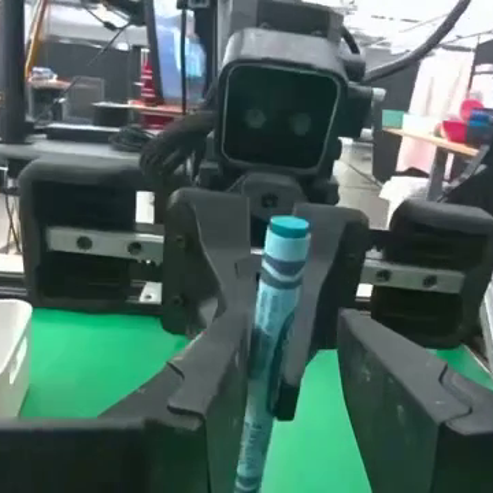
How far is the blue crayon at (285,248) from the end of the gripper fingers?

Close to 2.8 cm.

